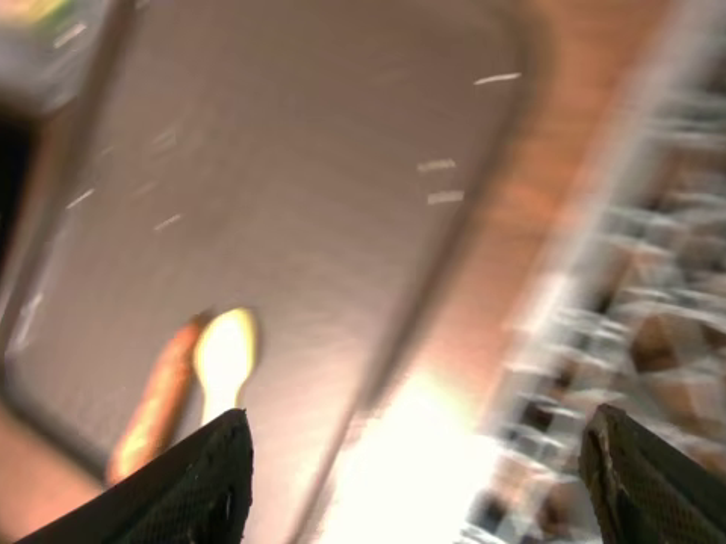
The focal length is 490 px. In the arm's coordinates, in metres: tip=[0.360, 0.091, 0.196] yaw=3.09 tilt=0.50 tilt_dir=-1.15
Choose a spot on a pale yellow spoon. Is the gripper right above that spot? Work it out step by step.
Pale yellow spoon: at (226, 349)
Where the gripper would land: (496, 334)
Error right in the image ≈ -0.180 m
Error up in the image ≈ -0.015 m
Image right, in the arm's axes = (cos(yaw), sin(yaw)) = (cos(3.09), sin(3.09)) = (-0.999, 0.052)
Image up, in the arm's axes = (-sin(yaw), cos(yaw)) = (-0.052, -0.999)
Move = error right × image right + error up × image up = -0.180 × (-0.999, 0.052) + (-0.015) × (-0.052, -0.999) = (0.181, 0.006) m
New position = tip + move = (0.360, 0.091) + (0.181, 0.006) = (0.541, 0.097) m
Distance to move = √(0.181² + 0.006²) = 0.181 m
Lined up (within 0.02 m)? 0.181 ≥ 0.02, so no
